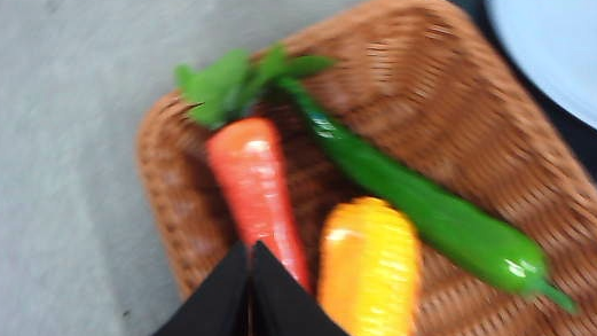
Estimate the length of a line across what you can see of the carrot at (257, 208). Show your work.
True size ≈ 3.3 cm
Opposite edges: (231, 214), (290, 201)
Size in pixels = sqrt((290 - 231)^2 + (214 - 201)^2) = 60 px
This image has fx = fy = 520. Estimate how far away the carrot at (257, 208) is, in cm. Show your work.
Distance from the camera = focal length * true size / size in pixels = 520 * 3.3 / 60 = 28.6 cm
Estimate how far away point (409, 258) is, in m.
0.26
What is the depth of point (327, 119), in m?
0.30
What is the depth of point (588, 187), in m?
0.24
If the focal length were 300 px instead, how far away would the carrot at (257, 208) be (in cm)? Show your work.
Distance from the camera = focal length * true size / size in pixels = 300 * 3.3 / 60 = 16.5 cm
